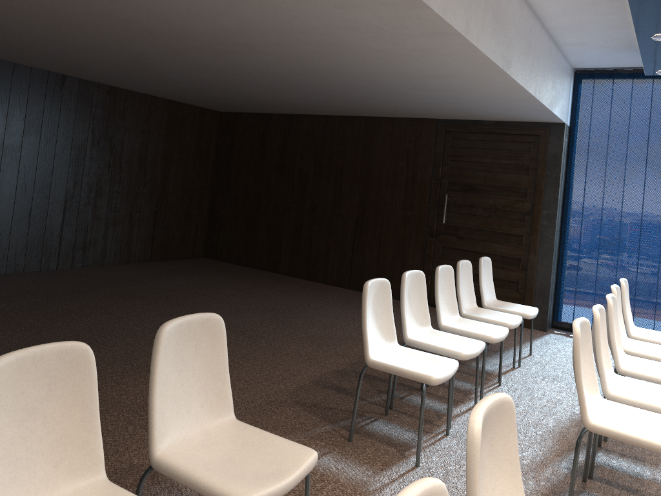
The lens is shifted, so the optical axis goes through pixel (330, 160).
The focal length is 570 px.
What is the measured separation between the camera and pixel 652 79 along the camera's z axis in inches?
254

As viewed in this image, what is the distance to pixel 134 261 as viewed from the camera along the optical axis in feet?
27.0

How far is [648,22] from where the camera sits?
169 inches

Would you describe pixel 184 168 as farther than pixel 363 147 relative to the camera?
Yes

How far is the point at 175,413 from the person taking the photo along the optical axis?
6.87 ft

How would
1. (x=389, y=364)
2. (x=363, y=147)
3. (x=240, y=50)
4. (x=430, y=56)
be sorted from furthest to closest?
(x=363, y=147), (x=240, y=50), (x=430, y=56), (x=389, y=364)

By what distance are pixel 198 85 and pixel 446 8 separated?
4.22 m

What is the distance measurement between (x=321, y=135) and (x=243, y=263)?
2.42 m

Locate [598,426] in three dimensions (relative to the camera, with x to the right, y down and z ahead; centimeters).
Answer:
(125, 125, 265)

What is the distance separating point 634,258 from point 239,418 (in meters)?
5.00

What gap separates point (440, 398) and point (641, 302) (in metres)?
3.48

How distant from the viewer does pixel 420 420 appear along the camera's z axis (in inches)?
120

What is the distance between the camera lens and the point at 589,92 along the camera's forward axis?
6.79m

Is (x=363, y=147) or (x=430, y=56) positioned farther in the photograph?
(x=363, y=147)

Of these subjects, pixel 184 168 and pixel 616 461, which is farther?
pixel 184 168

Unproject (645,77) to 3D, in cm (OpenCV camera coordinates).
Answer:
(361, -96, 649)

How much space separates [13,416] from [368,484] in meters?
1.84

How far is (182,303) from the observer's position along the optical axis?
6128mm

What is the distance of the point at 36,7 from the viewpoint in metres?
3.93

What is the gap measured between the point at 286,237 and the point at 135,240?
2190 mm

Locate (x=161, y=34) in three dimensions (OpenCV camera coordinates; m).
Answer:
(-1.30, -0.97, 4.35)

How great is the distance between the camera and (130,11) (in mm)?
3789

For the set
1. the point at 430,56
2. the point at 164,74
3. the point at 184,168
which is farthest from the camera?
the point at 184,168
